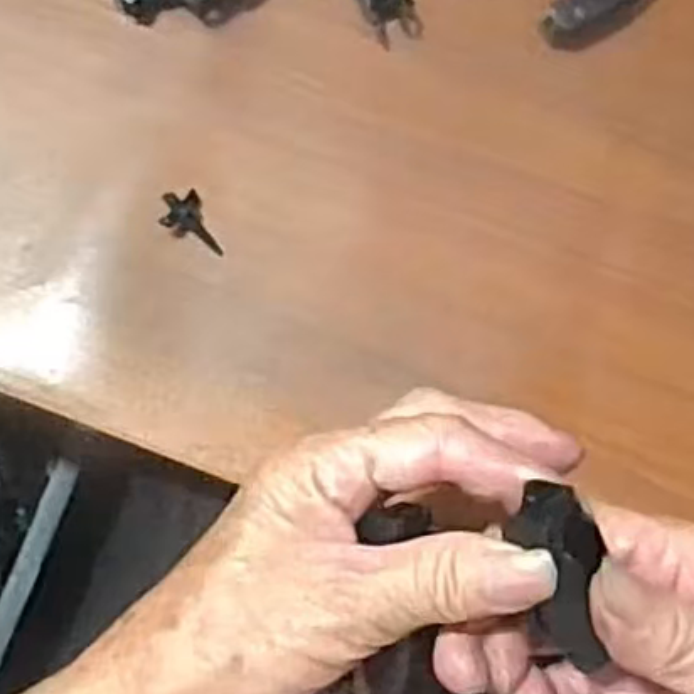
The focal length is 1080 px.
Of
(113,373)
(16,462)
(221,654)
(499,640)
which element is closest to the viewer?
(221,654)

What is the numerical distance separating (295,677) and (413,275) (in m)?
0.192

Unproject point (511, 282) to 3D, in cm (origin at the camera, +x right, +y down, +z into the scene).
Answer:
(6.3, -2.5, 41.7)

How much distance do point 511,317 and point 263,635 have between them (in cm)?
19.3

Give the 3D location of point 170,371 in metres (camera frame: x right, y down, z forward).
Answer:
(-0.065, 0.009, 0.396)

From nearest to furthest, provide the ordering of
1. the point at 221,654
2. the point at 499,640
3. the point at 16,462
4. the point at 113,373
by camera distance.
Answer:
1. the point at 221,654
2. the point at 499,640
3. the point at 113,373
4. the point at 16,462

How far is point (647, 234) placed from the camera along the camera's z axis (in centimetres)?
42.5

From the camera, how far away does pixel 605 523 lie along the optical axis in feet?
0.941

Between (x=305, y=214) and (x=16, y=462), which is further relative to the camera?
(x=16, y=462)

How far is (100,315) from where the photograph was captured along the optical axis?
1.299 ft

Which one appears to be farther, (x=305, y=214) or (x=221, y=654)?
(x=305, y=214)

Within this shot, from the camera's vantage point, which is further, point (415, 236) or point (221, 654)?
point (415, 236)

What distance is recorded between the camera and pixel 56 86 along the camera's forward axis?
1.350ft

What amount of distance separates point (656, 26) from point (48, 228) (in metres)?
0.257

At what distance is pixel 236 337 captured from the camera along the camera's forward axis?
15.85 inches

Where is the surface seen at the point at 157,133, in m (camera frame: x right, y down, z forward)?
(-0.072, -0.081, 0.411)

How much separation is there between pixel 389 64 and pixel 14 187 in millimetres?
154

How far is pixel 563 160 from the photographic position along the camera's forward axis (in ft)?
1.414

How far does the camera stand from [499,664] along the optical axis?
0.978 ft

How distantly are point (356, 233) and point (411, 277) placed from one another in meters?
0.027

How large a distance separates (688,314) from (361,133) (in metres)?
0.146

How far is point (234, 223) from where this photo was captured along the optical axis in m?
0.409

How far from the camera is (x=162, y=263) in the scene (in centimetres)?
40.2
